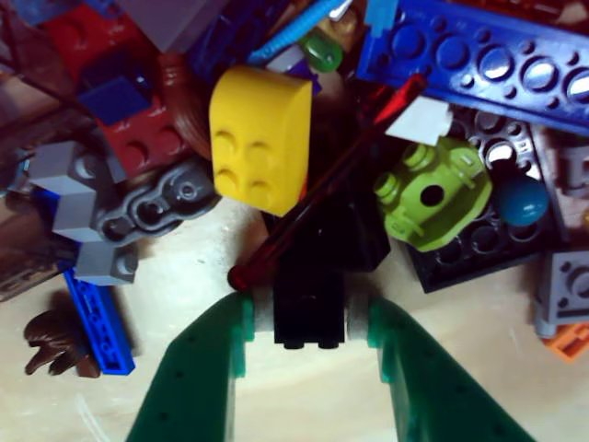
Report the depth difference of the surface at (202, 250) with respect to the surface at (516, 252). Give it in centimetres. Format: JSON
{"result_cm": 3.0}
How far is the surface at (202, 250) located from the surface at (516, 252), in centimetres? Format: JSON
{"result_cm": 11.6}
